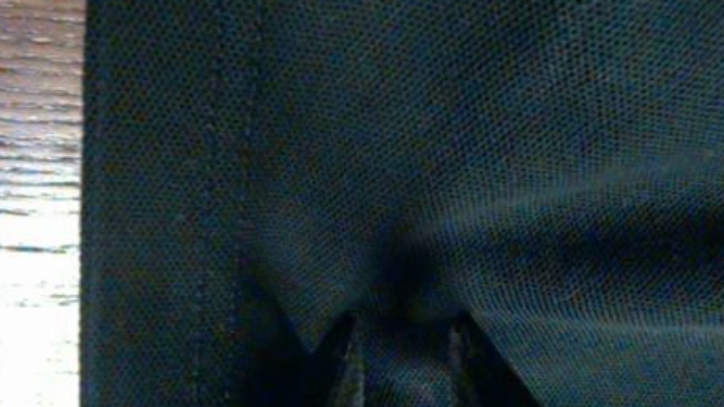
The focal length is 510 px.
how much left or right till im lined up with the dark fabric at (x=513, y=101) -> For the dark fabric at (x=513, y=101): 1.6 cm right.
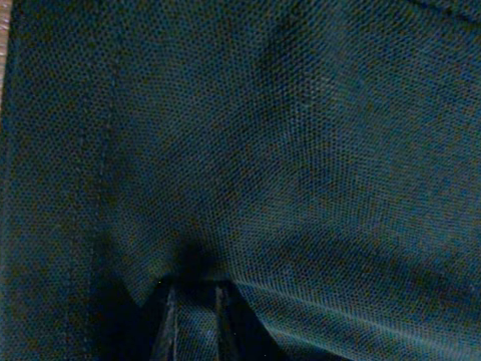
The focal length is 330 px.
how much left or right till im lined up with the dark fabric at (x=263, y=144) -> For the dark fabric at (x=263, y=144): 1.7 cm right.
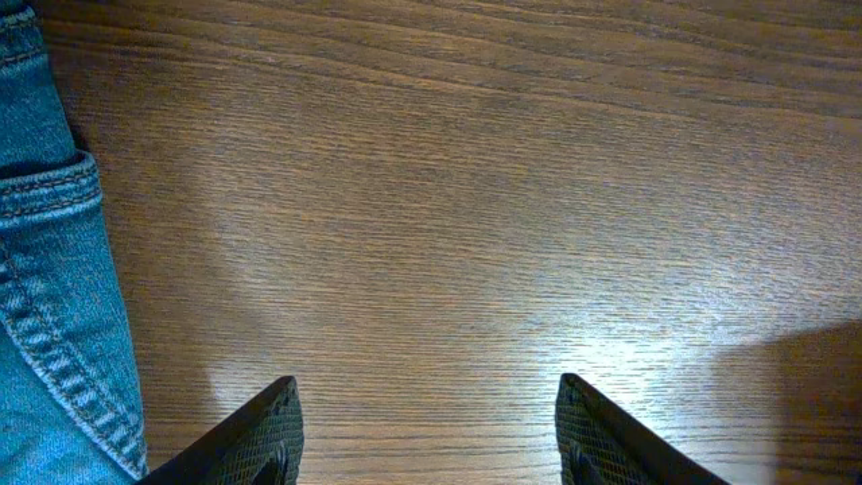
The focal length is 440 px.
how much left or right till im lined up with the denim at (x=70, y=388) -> For the denim at (x=70, y=388): 11.7 cm left.
